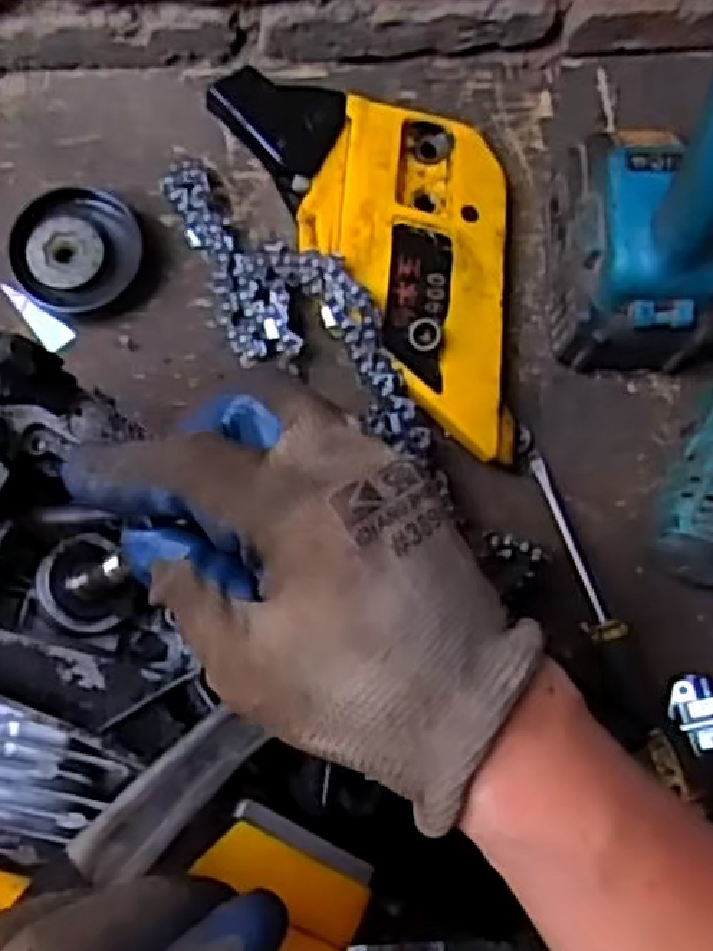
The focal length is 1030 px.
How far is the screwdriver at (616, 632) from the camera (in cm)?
51.2
